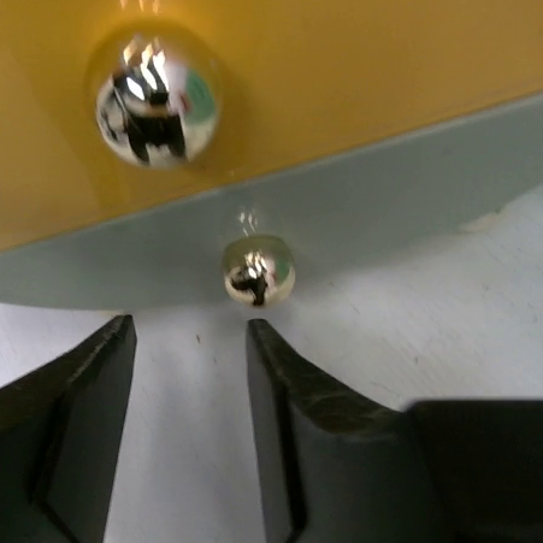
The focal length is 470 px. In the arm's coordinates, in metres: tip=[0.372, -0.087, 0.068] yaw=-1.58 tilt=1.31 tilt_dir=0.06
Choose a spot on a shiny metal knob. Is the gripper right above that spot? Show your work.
Shiny metal knob: pixel (157, 96)
Going straight down, the gripper lands at: (227, 367)
Gap right in the picture ≈ 0.020 m (measured in the arm's xy plane; from this camera angle, the point appears left of the landing spot)
Gap up in the picture ≈ 0.014 m
Picture right, in the arm's axes = (cos(yaw), sin(yaw)) = (cos(-1.58), sin(-1.58)) = (-0.009, -1.000)
Picture up, in the arm's axes = (-sin(yaw), cos(yaw)) = (1.000, -0.009)
Move = gap right * picture right + gap up * picture up = 0.020 * (-0.009, -1.000) + 0.014 * (1.000, -0.009) = (0.014, -0.020) m
New position = tip + move = (0.372, -0.087) + (0.014, -0.020) = (0.386, -0.107) m
Length of the move = sqrt(0.014^2 + (-0.020)^2) = 0.024 m
Lined up (within 0.02 m)? 0.024 >= 0.02, so no
